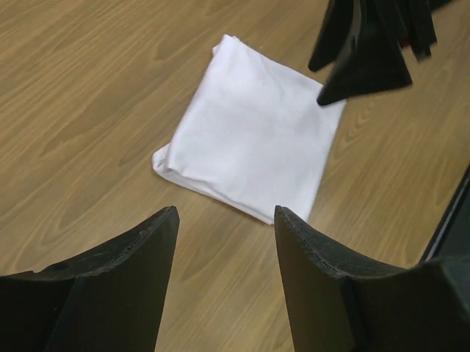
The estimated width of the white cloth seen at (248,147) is 19.7 centimetres.
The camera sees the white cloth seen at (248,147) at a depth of 38.6 centimetres.
